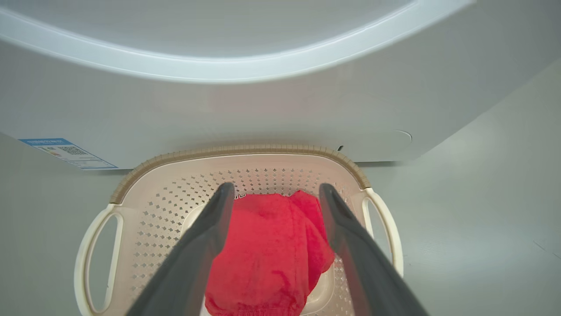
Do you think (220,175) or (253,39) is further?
(220,175)

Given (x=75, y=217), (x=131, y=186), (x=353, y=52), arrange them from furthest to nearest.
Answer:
(x=75, y=217), (x=131, y=186), (x=353, y=52)

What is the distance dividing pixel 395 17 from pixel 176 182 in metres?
0.276

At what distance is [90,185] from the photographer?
0.367m

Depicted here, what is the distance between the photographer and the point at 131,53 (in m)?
0.176

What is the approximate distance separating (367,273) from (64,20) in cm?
25.5

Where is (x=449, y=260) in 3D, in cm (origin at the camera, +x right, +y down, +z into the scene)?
(32.8, 18.1, 40.7)

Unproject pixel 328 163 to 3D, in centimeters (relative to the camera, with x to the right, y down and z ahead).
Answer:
(5.5, -0.5, 25.3)

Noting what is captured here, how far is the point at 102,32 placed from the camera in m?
0.164

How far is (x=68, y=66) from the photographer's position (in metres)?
0.160

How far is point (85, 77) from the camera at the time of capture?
0.171m

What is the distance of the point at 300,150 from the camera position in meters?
0.247

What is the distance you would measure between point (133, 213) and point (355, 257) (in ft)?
0.832

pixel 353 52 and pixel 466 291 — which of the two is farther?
pixel 466 291

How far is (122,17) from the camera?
154 millimetres

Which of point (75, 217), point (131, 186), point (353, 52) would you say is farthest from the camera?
point (75, 217)

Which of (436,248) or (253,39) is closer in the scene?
(253,39)

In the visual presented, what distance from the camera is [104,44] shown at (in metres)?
0.170

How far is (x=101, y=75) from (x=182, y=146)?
124 mm

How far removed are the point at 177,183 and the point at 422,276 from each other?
44.5 centimetres

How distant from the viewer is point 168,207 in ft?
0.938

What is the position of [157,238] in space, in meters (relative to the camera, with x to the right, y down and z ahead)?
(-0.159, 0.090, 0.272)

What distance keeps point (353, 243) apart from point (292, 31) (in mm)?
171
